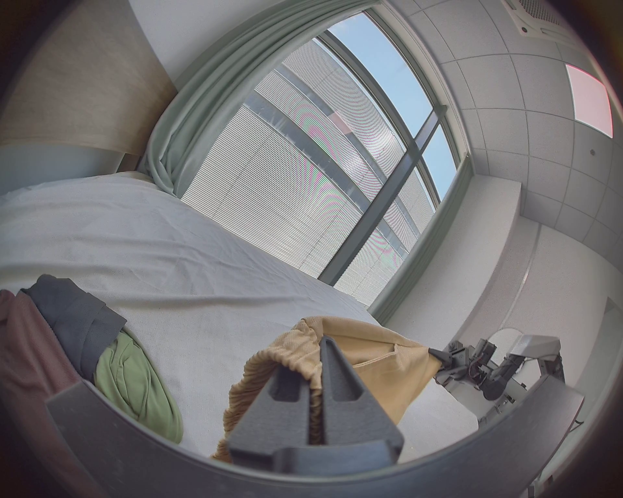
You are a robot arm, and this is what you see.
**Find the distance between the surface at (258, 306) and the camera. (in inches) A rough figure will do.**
18 in

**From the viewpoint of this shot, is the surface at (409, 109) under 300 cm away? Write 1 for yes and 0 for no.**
1

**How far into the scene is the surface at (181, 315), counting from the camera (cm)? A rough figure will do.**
26 cm

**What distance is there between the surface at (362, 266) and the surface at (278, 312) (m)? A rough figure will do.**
1.23 m

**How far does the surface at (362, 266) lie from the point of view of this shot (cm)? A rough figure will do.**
158 cm

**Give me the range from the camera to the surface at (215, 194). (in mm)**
914 mm

